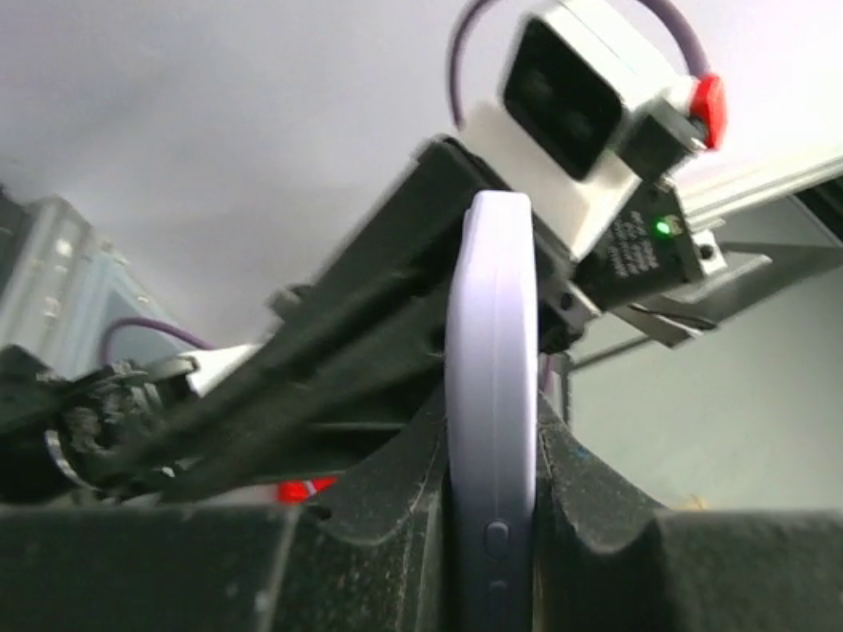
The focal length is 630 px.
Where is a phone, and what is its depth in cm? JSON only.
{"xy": [491, 308], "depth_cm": 9.1}
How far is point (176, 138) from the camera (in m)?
0.58
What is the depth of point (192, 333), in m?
0.77
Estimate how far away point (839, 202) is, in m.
3.04
